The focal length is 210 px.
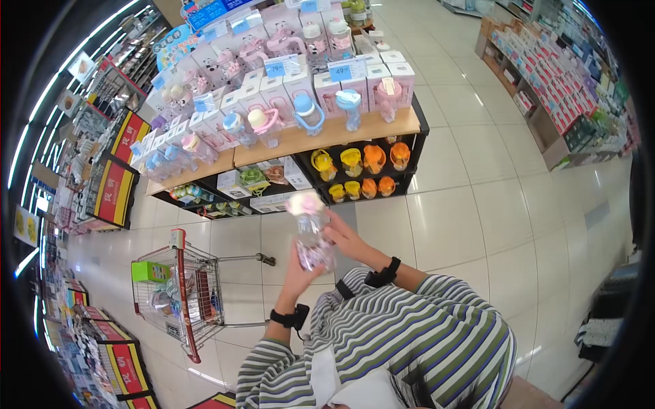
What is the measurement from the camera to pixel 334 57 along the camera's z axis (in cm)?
83.3

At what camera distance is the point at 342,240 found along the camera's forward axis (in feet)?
1.50

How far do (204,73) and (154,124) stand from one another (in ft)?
2.33

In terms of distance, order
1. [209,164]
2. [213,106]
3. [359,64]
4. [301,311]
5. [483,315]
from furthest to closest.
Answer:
[209,164], [213,106], [359,64], [301,311], [483,315]

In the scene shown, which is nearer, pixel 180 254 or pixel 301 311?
pixel 301 311

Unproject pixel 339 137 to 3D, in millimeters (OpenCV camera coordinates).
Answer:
(54, -269, 908)

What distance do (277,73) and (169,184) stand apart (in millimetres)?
943

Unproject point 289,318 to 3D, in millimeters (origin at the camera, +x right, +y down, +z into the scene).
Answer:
(-87, 275, 413)

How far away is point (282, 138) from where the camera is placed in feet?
2.83

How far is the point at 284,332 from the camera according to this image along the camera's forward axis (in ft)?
1.33

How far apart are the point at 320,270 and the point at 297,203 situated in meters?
0.16

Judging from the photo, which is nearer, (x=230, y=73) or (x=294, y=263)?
(x=294, y=263)

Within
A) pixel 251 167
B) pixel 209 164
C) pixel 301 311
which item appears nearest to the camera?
pixel 301 311

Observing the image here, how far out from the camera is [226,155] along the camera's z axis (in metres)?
0.95

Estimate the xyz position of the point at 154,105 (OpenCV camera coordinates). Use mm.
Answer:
(-1046, -562, 844)

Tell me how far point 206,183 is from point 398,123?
3.498 feet

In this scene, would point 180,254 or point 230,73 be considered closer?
point 180,254

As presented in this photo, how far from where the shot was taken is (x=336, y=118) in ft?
2.79

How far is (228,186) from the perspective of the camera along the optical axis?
1.15 metres

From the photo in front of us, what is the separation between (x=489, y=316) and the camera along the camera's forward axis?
0.17 metres

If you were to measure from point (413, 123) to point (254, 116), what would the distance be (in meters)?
0.66

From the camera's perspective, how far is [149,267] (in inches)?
35.71

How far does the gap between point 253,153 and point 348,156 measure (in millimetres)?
475
